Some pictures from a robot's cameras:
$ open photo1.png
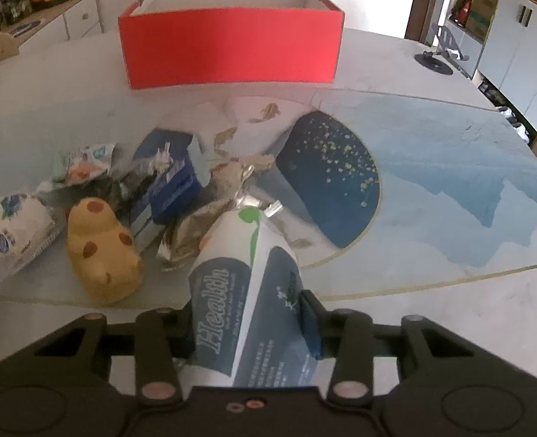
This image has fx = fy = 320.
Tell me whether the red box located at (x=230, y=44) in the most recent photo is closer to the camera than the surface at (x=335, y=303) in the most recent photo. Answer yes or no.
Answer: No
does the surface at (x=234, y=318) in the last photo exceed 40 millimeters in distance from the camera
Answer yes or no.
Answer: Yes
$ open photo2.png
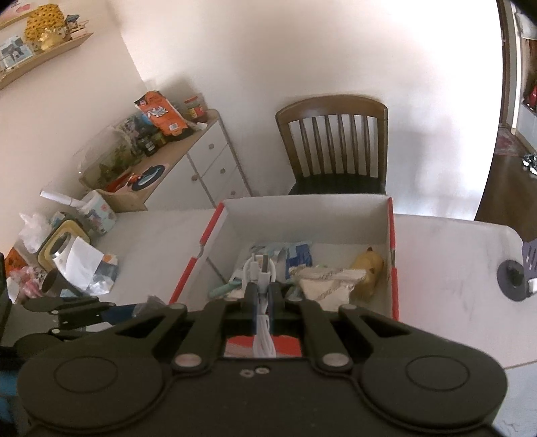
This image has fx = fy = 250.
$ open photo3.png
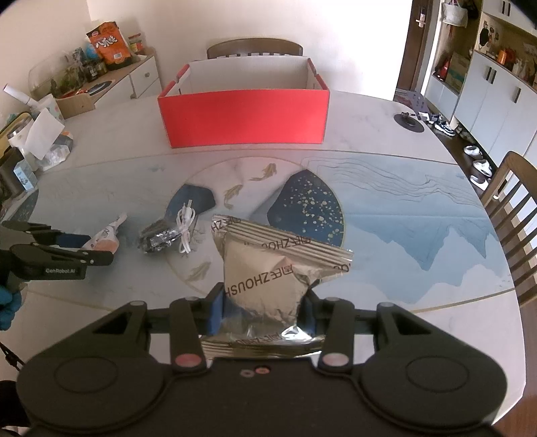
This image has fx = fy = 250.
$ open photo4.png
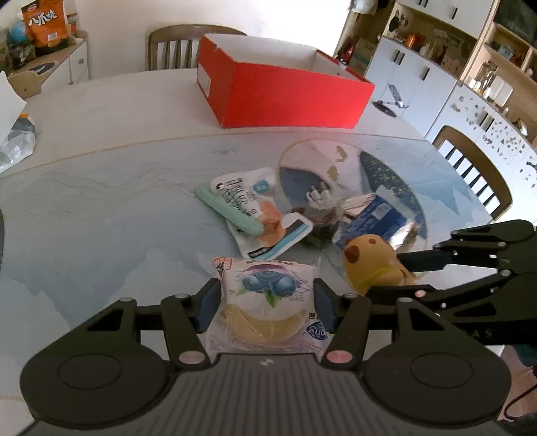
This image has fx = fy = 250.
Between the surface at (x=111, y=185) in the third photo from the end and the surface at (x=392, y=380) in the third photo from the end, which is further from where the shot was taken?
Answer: The surface at (x=111, y=185) in the third photo from the end
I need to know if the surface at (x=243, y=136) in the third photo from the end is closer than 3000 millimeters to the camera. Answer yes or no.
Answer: Yes
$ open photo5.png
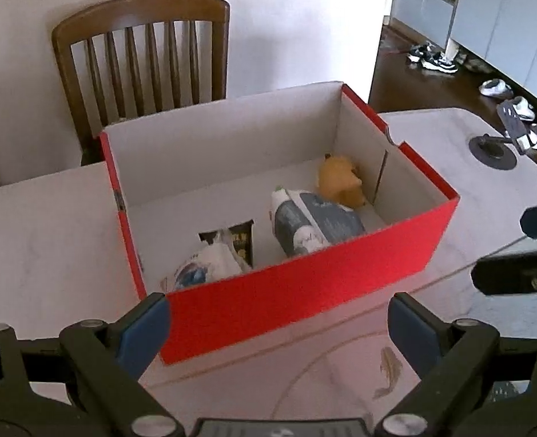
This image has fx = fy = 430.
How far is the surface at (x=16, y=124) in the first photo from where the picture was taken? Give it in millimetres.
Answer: Roughly 348 millimeters
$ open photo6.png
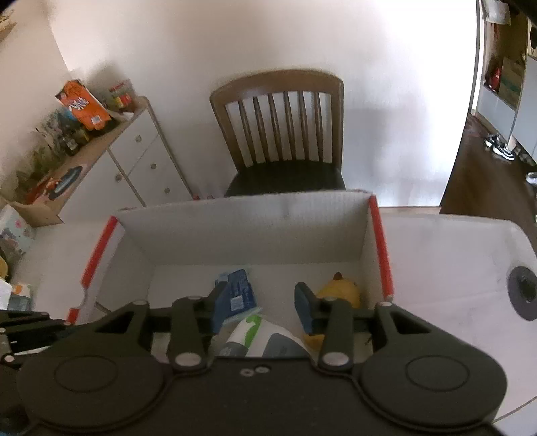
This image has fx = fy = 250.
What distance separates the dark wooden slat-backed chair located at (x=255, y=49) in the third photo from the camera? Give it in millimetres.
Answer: Roughly 968 millimeters
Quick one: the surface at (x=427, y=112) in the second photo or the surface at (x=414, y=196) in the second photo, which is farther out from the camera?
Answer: The surface at (x=414, y=196) in the second photo
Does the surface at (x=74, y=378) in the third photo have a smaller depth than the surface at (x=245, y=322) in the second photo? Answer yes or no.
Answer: Yes
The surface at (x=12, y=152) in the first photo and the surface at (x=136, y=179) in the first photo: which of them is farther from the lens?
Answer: The surface at (x=12, y=152) in the first photo
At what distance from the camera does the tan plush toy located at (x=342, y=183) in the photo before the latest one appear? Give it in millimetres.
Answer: Roughly 450 millimeters
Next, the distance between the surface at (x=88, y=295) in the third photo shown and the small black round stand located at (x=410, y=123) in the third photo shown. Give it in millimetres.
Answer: Roughly 717 millimeters
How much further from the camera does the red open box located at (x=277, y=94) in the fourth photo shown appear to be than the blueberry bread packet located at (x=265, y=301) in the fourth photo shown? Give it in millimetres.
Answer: Roughly 211 millimeters
